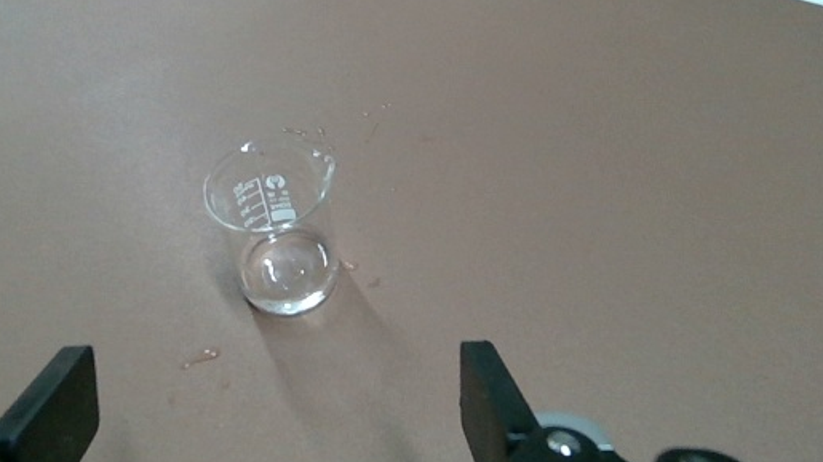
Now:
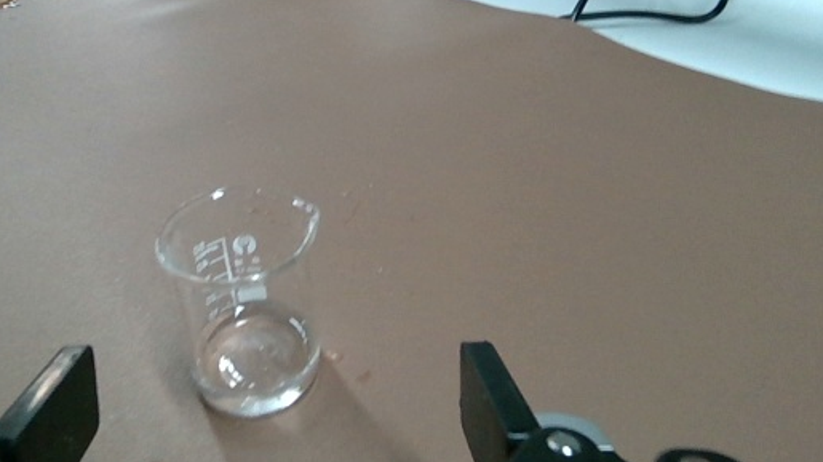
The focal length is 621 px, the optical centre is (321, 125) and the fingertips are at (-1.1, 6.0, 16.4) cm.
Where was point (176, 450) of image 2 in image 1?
[230, 339]
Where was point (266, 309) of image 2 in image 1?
[295, 228]
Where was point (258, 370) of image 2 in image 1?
[290, 278]
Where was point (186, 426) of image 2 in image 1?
[236, 320]
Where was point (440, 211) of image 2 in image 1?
[451, 132]
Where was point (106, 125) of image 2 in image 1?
[151, 41]
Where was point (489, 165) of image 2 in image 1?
[502, 83]
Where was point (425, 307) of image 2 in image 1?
[430, 225]
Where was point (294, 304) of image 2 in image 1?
[319, 225]
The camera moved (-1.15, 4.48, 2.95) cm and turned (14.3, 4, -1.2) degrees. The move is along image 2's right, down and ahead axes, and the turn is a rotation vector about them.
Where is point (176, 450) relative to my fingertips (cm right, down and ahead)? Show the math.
Same point in image 1: (230, 339)
Lens distortion: small
With the camera's turn undone = (230, 339) rotated by (-14.3, -4, 1.2) degrees = (163, 535)
Disparity in y = 535 − 450 = 85 px
Pixels from centre = 535 − 125 = 410 px
Depth = (focal length × move down − pixels from centre × move ahead) / disparity = (621 × 4.48 − 410 × 2.95) / 85 = (2782.08 − 1209.5) / 85 = 1572.58 / 85 = 18.5 cm
Right of the camera = (x − centre x) × depth / focal length = (176 − 321) × 18.5 / 621 = -4.3 cm
Down from the camera = (y − centre y) × depth / focal length = (450 − 125) × 18.5 / 621 = 9.7 cm
From the fingertips = (right, down, depth) − fingertips = (-4.3, 9.7, 18.5) − (-1.1, 6.0, 16.4) = (-3.2, 3.7, 2.1) cm
Between the fingers? no
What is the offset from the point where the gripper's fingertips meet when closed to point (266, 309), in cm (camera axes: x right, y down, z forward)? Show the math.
Same point in image 1: (295, 228)
Lens distortion: small
With the camera's turn undone = (295, 228) rotated by (-14.3, -4, 1.2) degrees = (243, 398)
Disparity in y = 398 − 309 = 89 px
Pixels from centre = 398 − 125 = 273 px
Depth = (focal length × move down − pixels from centre × move ahead) / disparity = (621 × 4.48 − 273 × 2.95) / 89 = (2782.08 − 805.35) / 89 = 1976.73 / 89 = 22.2 cm
Right of the camera = (x − centre x) × depth / focal length = (266 − 321) × 22.2 / 621 = -2.0 cm
Down from the camera = (y − centre y) × depth / focal length = (309 − 125) × 22.2 / 621 = 6.6 cm
From the fingertips = (right, down, depth) − fingertips = (-2.0, 6.6, 22.2) − (-1.1, 6.0, 16.4) = (-0.9, 0.6, 5.8) cm
Between the fingers? no
